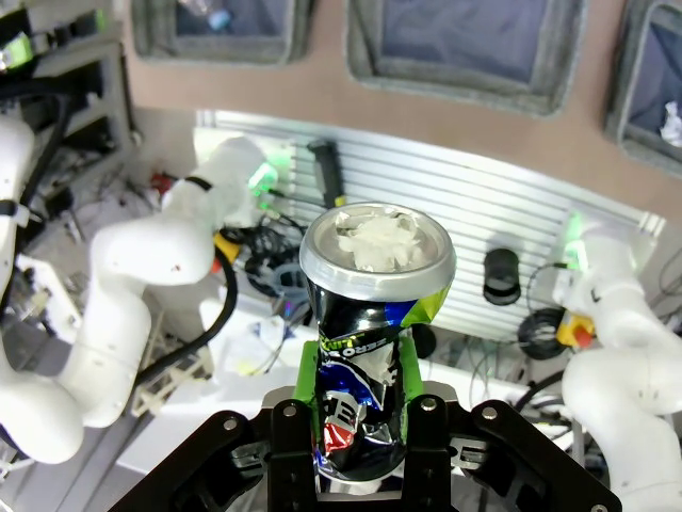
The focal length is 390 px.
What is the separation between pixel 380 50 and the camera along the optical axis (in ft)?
1.587

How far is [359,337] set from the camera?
0.411ft

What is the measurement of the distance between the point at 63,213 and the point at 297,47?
145.9 cm

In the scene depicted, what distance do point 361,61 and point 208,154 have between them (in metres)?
0.510

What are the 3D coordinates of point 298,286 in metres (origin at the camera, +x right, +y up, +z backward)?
(-0.102, -0.057, -1.006)

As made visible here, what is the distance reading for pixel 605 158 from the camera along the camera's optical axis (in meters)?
0.474

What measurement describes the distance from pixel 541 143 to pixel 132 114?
1.906 metres

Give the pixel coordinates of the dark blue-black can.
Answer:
(375, 256)

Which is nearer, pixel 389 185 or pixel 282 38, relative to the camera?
pixel 282 38

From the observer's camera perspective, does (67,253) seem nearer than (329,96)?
No

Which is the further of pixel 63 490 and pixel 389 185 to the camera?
pixel 63 490

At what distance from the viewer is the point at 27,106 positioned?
107.9 cm

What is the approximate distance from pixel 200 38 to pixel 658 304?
2146 millimetres

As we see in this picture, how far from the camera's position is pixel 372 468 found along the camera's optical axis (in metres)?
0.132

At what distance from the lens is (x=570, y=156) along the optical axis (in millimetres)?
495

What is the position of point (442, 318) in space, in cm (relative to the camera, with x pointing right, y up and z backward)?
(26.7, -13.8, -96.9)

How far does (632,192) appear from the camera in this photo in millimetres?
486

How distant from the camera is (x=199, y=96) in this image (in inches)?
24.35
